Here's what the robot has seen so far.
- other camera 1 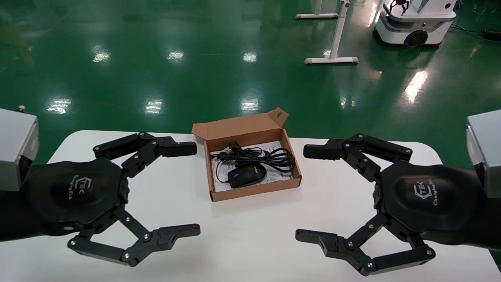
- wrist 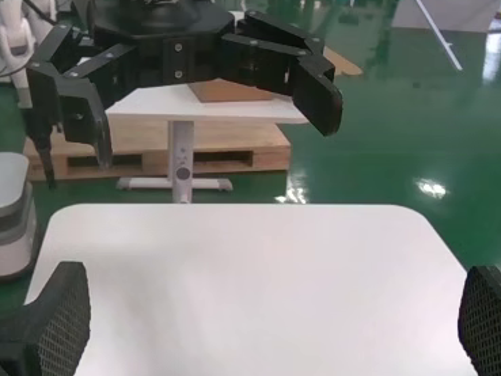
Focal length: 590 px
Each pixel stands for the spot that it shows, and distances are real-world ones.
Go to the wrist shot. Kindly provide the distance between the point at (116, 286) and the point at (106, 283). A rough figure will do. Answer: 14 mm
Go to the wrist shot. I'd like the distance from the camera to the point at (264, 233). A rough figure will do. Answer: 849 mm
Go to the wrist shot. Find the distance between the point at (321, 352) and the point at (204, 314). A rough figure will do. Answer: 147 mm
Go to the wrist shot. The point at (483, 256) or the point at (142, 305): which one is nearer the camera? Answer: the point at (142, 305)
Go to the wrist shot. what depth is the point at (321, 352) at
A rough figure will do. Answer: 635 mm
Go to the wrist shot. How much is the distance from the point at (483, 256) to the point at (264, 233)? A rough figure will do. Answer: 1570 mm
